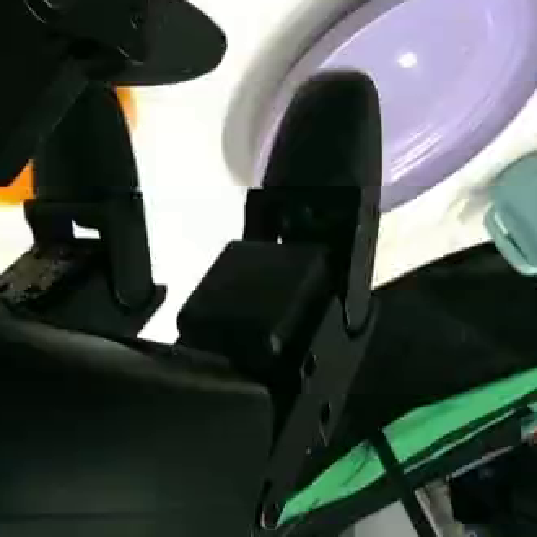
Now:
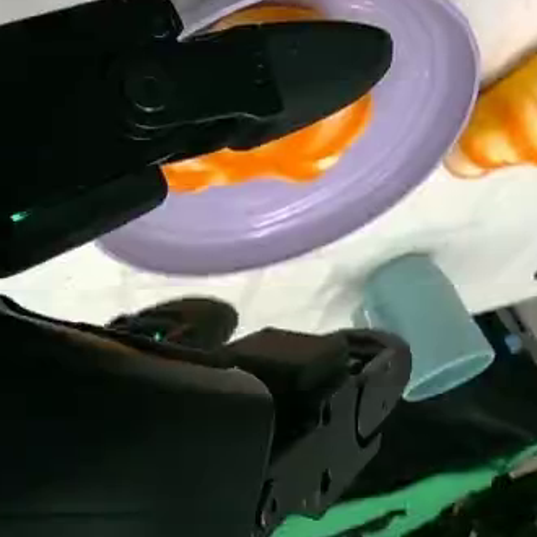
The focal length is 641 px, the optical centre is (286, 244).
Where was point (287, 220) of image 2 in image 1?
[414, 161]
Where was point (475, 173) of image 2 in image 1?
out of view
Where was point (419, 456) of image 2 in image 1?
out of view
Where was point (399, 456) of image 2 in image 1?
out of view
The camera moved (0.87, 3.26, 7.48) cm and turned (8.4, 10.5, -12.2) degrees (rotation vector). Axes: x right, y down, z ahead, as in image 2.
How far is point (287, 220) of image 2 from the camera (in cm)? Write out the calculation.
Same point in image 1: (414, 161)
Lens distortion: small
Corrected for the turn = (414, 161) rotated by (-8.4, -10.5, 12.2) degrees = (299, 272)
Shift in y = 272 - 220 = 52 px
Pixels from centre = 272 - 244 = 28 px
Depth = (focal length * move down - pixels from centre * move ahead) / shift = (641 * 3.26 - 28 * 7.48) / 52 = (2089.66 - 209.44) / 52 = 1880.22 / 52 = 36.2 cm
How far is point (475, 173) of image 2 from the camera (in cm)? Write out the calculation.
Same point in image 1: out of view, so can't triangulate
Depth: about 37.7 cm
